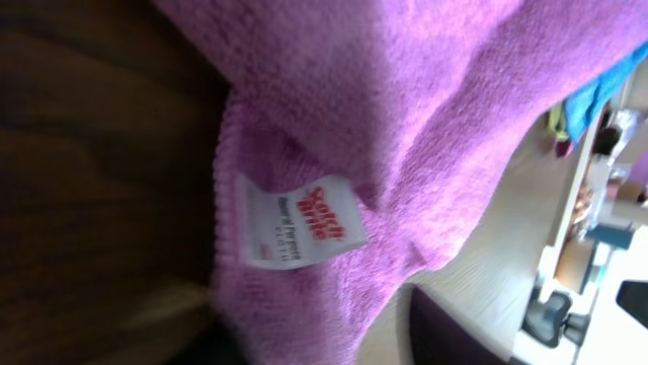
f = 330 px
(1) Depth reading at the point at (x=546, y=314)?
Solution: About 2956 millimeters.
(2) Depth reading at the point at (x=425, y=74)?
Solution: About 74 millimeters.
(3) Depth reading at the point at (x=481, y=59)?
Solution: About 80 millimeters.
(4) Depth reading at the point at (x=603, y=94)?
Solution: About 390 millimeters.
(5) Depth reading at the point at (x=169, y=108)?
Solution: About 68 millimeters.
